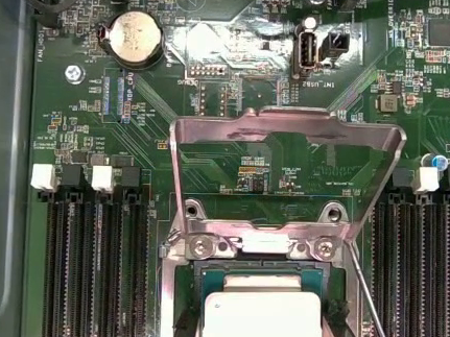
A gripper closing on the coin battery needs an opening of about 0.8 inches.
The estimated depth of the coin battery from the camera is 6.2 inches.
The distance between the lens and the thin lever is 6.3 inches.
